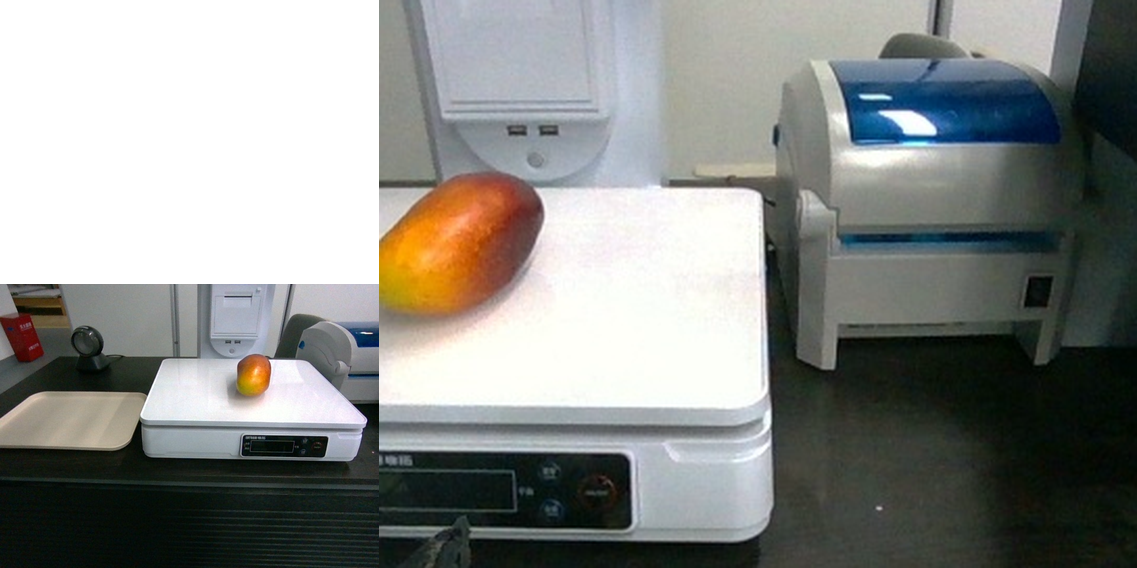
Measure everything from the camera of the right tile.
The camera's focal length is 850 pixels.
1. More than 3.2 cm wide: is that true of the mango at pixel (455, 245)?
yep
